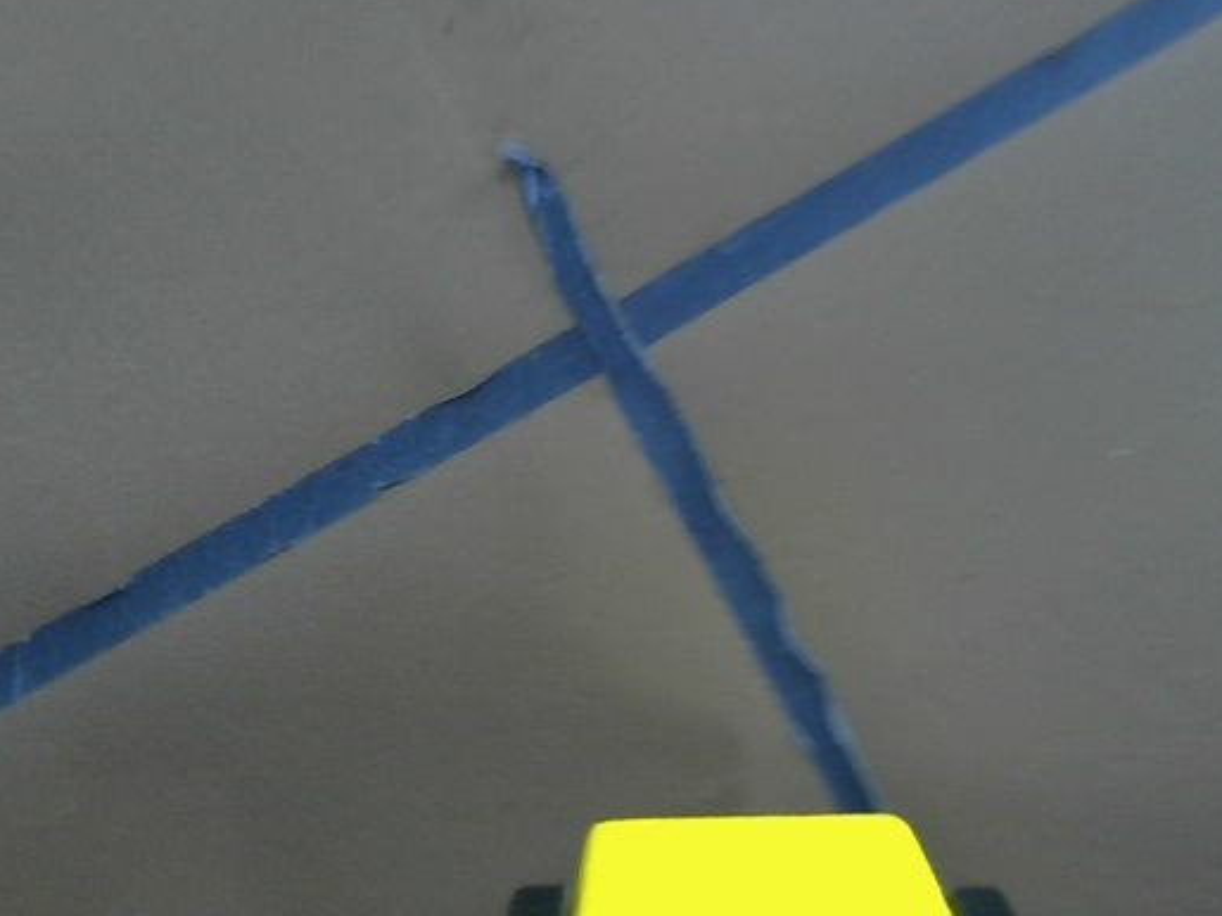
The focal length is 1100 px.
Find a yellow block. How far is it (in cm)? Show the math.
Pixel: (836, 862)
Edges: (582, 864), (928, 864)
Apparent size = 928 - 582 = 346 px
Physical size: about 4.8 cm
Distance = focal length * physical size / apparent size = 1100 * 4.8 / 346 = 15.3 cm
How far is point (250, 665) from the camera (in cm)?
20.0
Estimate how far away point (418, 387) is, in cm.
20.0
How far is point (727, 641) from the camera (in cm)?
20.0
